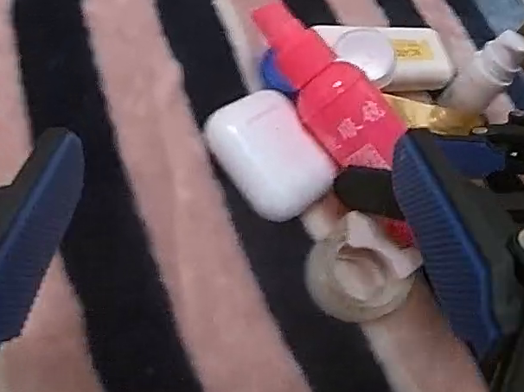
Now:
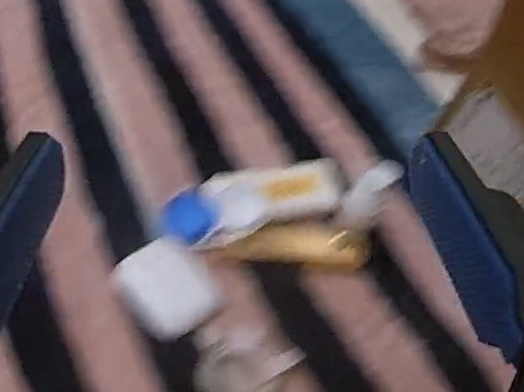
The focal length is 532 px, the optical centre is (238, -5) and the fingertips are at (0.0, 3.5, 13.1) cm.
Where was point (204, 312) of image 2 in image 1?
[315, 188]
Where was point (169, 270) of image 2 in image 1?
[271, 130]
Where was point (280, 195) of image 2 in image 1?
[396, 55]
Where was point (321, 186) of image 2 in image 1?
[435, 53]
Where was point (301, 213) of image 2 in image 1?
[411, 82]
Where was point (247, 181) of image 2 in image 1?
[361, 33]
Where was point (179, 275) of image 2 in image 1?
[284, 138]
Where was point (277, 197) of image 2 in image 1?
[395, 56]
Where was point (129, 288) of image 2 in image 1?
[224, 149]
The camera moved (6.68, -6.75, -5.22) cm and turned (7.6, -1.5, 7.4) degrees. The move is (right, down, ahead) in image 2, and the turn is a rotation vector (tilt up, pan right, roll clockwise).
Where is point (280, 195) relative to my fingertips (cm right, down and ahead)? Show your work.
Match in image 1: (396, 55)
Lens distortion: significant, but it mostly cancels in the depth
Without the rotation = (396, 55) rotated by (-7.6, 1.5, -7.4) degrees = (426, 106)
Shift in x = 426 − 280 = 146 px
Pixels from centre = 426 − 238 = 188 px
Depth = (focal length × move right − pixels from centre × move ahead) ÷ shift = (532 × 6.68 − 188 × (-5.22)) ÷ 146 = (3553.76 − (-981.36)) ÷ 146 = 4535.12 ÷ 146 = 31.1 cm
Right of the camera ≈ 2.6 cm
Down from the camera ≈ 12.3 cm
From the fingertips = (right, down, depth) − fingertips = (2.6, 12.3, 31.1) − (0.0, 3.5, 13.1) = (2.6, 8.8, 18.0) cm
Would closing now pinch that exact spot? no
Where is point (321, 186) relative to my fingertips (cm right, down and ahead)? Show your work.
Match in image 1: (435, 53)
Lens distortion: significant, but it mostly cancels in the depth
Without the rotation = (435, 53) rotated by (-7.6, 1.5, -7.4) degrees = (466, 99)
Shift in x = 466 − 321 = 145 px
Pixels from centre = 466 − 238 = 228 px
Depth = (focal length × move right − pixels from centre × move ahead) ÷ shift = (532 × 6.68 − 228 × (-5.22)) ÷ 145 = (3553.76 − (-1190.16)) ÷ 145 = 4743.92 ÷ 145 = 32.7 cm
Right of the camera ≈ 5.3 cm
Down from the camera ≈ 12.4 cm
From the fingertips = (right, down, depth) − fingertips = (5.3, 12.4, 32.7) − (0.0, 3.5, 13.1) = (5.3, 8.9, 19.6) cm
Would closing now pinch that exact spot? no
